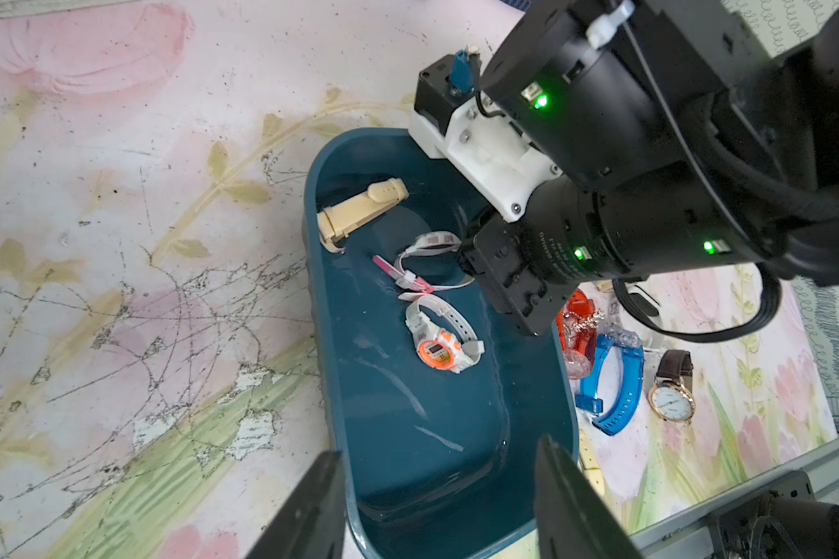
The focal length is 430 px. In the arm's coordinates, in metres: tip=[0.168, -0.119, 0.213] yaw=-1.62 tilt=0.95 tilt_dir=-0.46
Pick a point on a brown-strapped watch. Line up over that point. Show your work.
Brown-strapped watch: pixel (671, 399)
Where the gripper would land: (279, 434)
Gap right in the picture ≈ 0.353 m
Gap up in the picture ≈ 0.021 m
Picture right, in the arm's axes = (cos(yaw), sin(yaw)) = (cos(-1.62), sin(-1.62)) = (-0.049, -0.999)
Picture up, in the arm's axes = (-sin(yaw), cos(yaw)) = (0.999, -0.049)
Move = gap right × picture right + gap up × picture up = 0.353 × (-0.049, -0.999) + 0.021 × (0.999, -0.049) = (0.004, -0.354) m
Target = tip + move = (0.168, -0.119) + (0.004, -0.354) = (0.172, -0.473) m
Distance to move = √(0.004² + (-0.354)²) = 0.354 m
Already lined up (within 0.02 m)? 0.354 ≥ 0.02, so no
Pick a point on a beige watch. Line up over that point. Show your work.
Beige watch: pixel (362, 207)
Where the gripper would land: (279, 434)
Gap right in the picture ≈ 0.028 m
Gap up in the picture ≈ 0.131 m
Picture right, in the arm's axes = (cos(yaw), sin(yaw)) = (cos(-1.62), sin(-1.62)) = (-0.049, -0.999)
Picture up, in the arm's axes = (-sin(yaw), cos(yaw)) = (0.999, -0.049)
Move = gap right × picture right + gap up × picture up = 0.028 × (-0.049, -0.999) + 0.131 × (0.999, -0.049) = (0.129, -0.034) m
Target = tip + move = (0.168, -0.119) + (0.129, -0.034) = (0.297, -0.153) m
Distance to move = √(0.129² + (-0.034)²) = 0.133 m
Already lined up (within 0.02 m)? 0.133 ≥ 0.02, so no
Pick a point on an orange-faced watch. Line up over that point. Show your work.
Orange-faced watch: pixel (437, 352)
Where the gripper would land: (279, 434)
Gap right in the picture ≈ 0.094 m
Gap up in the picture ≈ 0.048 m
Picture right, in the arm's axes = (cos(yaw), sin(yaw)) = (cos(-1.62), sin(-1.62)) = (-0.049, -0.999)
Picture up, in the arm's axes = (-sin(yaw), cos(yaw)) = (0.999, -0.049)
Move = gap right × picture right + gap up × picture up = 0.094 × (-0.049, -0.999) + 0.048 × (0.999, -0.049) = (0.043, -0.096) m
Target = tip + move = (0.168, -0.119) + (0.043, -0.096) = (0.211, -0.215) m
Distance to move = √(0.043² + (-0.096)²) = 0.105 m
Already lined up (within 0.02 m)? 0.105 ≥ 0.02, so no
